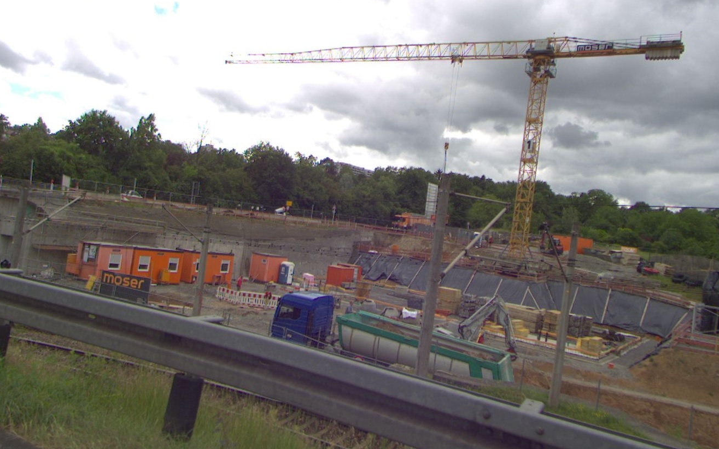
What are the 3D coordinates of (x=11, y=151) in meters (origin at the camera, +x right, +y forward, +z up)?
(-38.15, 57.64, 7.78)

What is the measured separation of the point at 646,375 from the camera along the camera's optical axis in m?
35.2

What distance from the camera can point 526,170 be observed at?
68.8m

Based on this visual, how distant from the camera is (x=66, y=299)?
3365 cm

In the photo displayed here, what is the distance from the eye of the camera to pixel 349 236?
77.8 m

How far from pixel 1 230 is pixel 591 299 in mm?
58188

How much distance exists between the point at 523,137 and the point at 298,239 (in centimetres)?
3118

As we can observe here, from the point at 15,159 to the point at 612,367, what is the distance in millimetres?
60037

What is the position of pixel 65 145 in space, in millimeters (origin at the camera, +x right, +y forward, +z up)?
(-36071, 64686, 9320)

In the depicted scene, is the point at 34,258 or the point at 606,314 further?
the point at 606,314

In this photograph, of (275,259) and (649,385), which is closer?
(649,385)

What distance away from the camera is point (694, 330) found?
40.4m

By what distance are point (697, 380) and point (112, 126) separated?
70829 millimetres

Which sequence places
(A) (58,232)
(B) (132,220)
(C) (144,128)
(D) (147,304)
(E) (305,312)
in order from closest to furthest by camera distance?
(E) (305,312) → (D) (147,304) → (A) (58,232) → (B) (132,220) → (C) (144,128)

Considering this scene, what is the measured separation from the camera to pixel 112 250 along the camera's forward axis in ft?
130

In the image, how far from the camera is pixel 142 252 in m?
42.2

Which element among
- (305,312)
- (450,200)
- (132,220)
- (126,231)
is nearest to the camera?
(450,200)

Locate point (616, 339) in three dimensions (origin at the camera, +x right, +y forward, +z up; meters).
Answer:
(23.24, 50.02, -10.04)

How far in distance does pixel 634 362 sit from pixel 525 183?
32.7 m

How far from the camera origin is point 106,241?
46.0 metres

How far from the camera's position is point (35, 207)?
149 ft

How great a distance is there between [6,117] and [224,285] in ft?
114

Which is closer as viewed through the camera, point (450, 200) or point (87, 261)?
point (450, 200)
